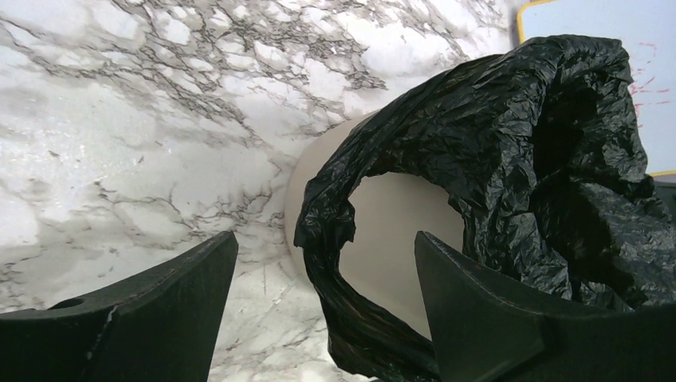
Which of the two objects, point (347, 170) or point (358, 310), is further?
point (347, 170)

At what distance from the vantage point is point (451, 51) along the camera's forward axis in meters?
0.541

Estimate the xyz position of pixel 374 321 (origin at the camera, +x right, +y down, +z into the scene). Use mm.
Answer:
(14, 55, 150)

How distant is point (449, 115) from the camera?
0.171 meters

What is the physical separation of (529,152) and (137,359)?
15.5cm

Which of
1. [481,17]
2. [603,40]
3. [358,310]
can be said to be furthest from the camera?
[481,17]

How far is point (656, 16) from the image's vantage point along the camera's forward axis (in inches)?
23.49

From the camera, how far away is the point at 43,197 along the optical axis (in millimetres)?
244

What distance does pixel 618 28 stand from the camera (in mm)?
609

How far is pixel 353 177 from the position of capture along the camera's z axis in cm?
16.9

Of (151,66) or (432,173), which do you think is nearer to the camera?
(432,173)

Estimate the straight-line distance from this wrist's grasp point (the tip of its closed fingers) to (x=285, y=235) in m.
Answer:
0.219

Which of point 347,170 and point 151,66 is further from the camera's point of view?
point 151,66

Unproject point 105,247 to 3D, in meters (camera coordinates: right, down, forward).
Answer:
(-0.184, 0.041, 0.266)

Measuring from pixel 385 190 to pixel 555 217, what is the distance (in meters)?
0.138

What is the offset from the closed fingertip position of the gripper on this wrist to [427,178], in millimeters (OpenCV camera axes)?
(50, -27, 20)

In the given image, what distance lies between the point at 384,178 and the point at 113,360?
18.4 centimetres

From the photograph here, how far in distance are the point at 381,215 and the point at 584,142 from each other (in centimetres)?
17.1

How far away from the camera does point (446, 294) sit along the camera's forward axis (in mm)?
106

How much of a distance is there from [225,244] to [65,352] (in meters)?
0.078

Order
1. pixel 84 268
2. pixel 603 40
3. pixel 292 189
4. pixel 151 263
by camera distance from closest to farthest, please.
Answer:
pixel 603 40 → pixel 84 268 → pixel 151 263 → pixel 292 189

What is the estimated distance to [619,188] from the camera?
269 millimetres

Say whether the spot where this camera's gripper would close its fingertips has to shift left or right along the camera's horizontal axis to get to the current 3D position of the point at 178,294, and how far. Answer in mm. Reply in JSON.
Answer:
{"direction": "left", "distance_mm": 38}

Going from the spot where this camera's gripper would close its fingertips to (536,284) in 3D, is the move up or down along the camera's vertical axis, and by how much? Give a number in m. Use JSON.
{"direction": "down", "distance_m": 0.019}

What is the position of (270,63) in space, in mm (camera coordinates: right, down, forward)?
(-73, -136, 353)

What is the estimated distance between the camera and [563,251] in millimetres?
243

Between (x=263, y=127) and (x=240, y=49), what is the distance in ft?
0.254
